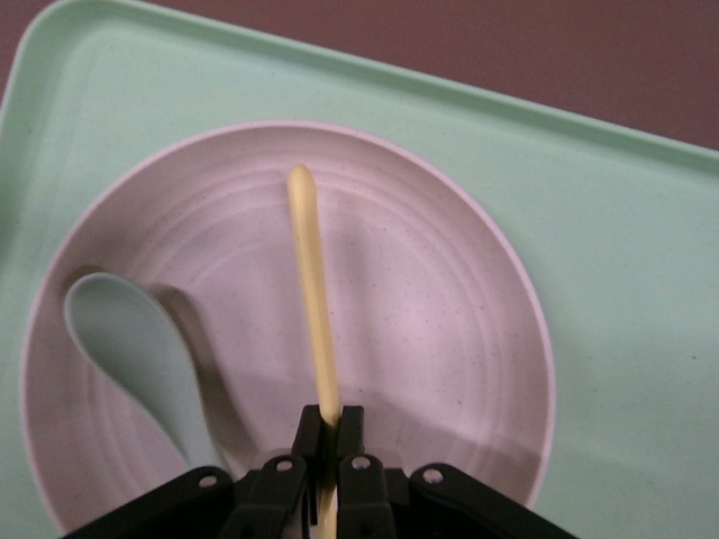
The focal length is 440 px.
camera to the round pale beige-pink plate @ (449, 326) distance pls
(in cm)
Somewhere near 17.7 cm.

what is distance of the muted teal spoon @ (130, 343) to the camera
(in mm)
I'd estimate 169 mm.

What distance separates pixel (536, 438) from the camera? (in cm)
The camera is 15.6 cm from pixel (536, 438).

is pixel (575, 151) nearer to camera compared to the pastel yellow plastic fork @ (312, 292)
no

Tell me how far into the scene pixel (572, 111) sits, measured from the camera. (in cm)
Maybe 18.1 cm.

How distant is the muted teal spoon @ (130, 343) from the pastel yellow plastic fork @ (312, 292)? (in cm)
Somewhere around 7.8 cm.

